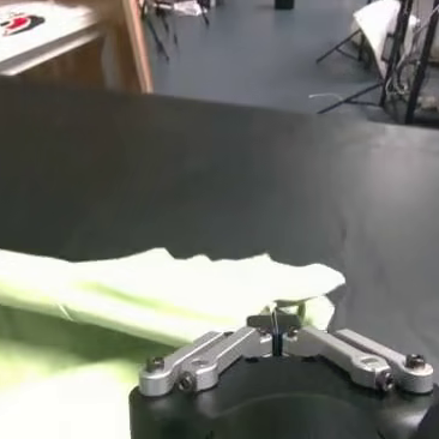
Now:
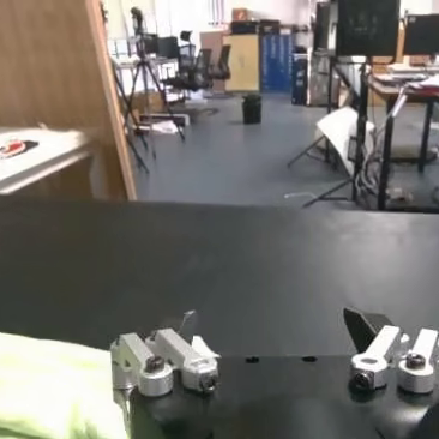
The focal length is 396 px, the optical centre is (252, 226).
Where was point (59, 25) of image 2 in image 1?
out of view
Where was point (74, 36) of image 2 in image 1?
out of view
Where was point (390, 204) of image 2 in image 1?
[419, 114]
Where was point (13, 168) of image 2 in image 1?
[19, 46]
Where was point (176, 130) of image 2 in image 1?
[200, 11]
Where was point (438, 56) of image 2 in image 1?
out of view
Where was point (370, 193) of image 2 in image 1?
[400, 100]
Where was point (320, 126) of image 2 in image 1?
[358, 18]
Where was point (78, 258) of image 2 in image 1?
[79, 150]
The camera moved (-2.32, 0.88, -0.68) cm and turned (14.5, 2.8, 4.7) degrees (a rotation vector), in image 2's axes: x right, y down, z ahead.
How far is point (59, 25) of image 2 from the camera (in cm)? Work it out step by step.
Match in image 1: out of view, so can't triangulate
Depth ~ 133.6 cm
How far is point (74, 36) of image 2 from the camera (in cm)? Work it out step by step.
Match in image 1: out of view, so can't triangulate
Depth ~ 135.5 cm
